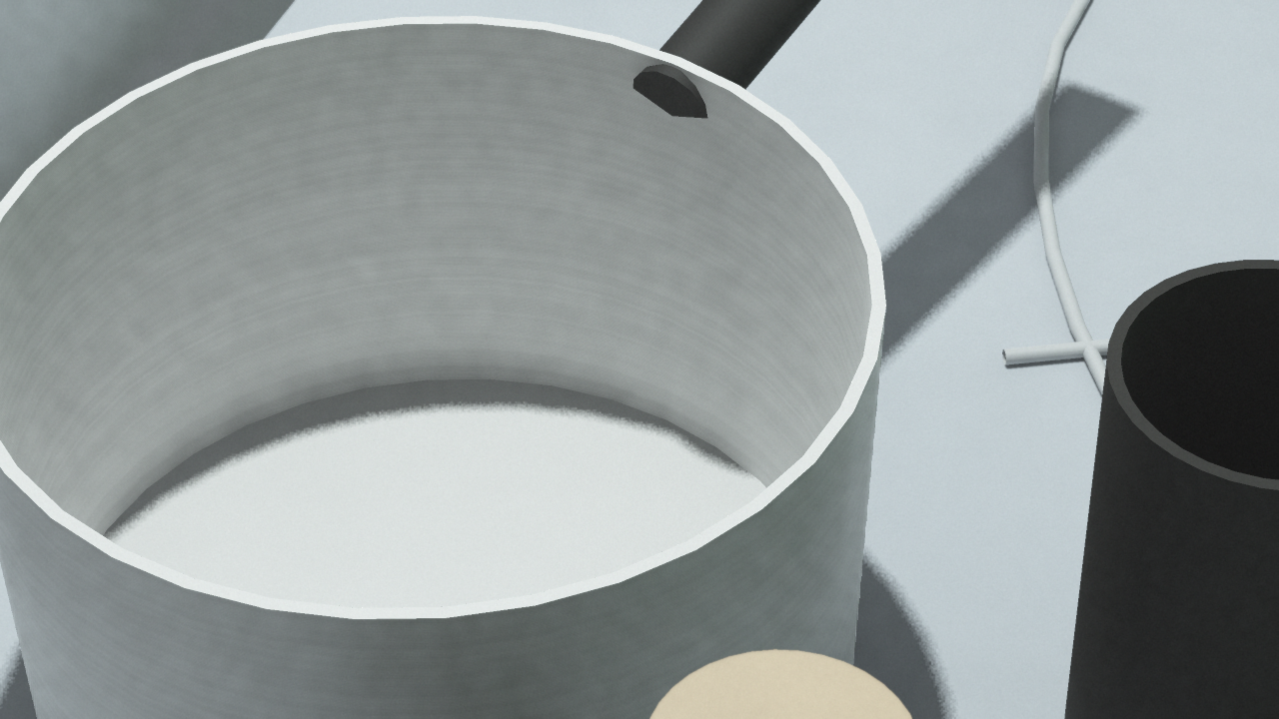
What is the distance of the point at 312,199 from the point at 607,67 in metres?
0.083

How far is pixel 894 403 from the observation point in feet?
2.733

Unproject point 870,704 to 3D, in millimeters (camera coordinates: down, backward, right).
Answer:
(38, -349, 25)

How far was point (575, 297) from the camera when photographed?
0.811 meters

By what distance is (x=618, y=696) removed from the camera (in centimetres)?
64.6

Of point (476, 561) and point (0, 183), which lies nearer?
point (476, 561)

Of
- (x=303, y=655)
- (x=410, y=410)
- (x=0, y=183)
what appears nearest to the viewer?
(x=303, y=655)

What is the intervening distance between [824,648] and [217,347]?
7.43 inches

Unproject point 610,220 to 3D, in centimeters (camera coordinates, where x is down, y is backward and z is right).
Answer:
(-3.4, -79.2, -0.7)

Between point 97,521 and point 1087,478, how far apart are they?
0.248 meters

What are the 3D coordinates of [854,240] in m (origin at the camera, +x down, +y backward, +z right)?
(-0.026, -0.709, 0.048)

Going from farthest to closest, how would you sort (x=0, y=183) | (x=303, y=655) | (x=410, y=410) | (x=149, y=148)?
(x=0, y=183) → (x=410, y=410) → (x=149, y=148) → (x=303, y=655)

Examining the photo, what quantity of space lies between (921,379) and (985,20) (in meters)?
0.164

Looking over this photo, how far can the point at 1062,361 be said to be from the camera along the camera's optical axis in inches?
33.26

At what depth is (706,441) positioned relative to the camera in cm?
81.7

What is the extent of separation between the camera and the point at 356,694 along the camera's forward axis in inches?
24.89

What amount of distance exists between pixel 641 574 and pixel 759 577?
36mm

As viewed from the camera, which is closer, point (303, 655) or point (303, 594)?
point (303, 655)

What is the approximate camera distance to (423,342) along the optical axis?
2.714ft

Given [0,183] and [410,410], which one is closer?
[410,410]

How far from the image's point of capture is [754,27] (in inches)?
30.01

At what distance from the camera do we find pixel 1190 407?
72.2cm

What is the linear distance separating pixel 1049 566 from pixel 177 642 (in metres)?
0.244
